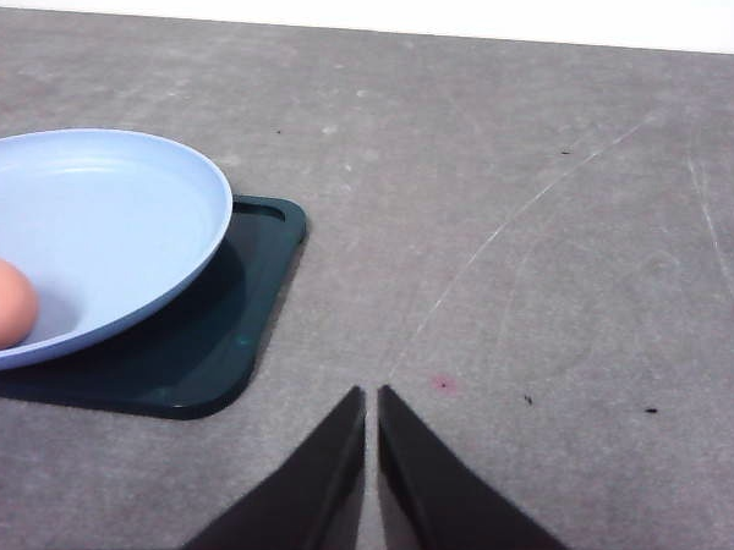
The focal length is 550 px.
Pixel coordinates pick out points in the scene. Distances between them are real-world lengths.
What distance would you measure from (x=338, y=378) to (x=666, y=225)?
24.6 cm

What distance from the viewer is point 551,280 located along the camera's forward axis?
311 millimetres

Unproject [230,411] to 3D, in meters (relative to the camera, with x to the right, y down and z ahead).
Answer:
(-0.058, 0.058, 0.236)

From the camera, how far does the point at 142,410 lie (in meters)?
0.231

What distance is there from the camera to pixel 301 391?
0.802 ft

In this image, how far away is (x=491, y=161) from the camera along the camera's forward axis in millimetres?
418

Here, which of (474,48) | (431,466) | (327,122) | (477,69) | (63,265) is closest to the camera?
(431,466)

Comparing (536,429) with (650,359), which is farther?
(650,359)

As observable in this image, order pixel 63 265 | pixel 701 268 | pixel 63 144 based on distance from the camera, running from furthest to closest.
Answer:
1. pixel 63 144
2. pixel 701 268
3. pixel 63 265

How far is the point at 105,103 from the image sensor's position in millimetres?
474

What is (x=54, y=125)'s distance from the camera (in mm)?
437

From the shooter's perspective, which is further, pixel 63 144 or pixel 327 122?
pixel 327 122

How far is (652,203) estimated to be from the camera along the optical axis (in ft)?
1.244

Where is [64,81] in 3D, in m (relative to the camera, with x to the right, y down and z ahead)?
(-0.276, -0.177, 0.507)

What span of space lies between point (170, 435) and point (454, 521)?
0.596ft

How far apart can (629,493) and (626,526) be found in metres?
0.014

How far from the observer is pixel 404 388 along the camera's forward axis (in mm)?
249

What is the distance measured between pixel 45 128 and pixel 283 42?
0.924 feet

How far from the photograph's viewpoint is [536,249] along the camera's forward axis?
333mm

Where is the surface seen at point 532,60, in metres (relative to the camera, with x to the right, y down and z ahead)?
(0.180, -0.234, 0.602)

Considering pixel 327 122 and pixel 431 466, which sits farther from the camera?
pixel 327 122

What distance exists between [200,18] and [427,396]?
60.5 cm

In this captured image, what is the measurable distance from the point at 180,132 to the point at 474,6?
0.391 m
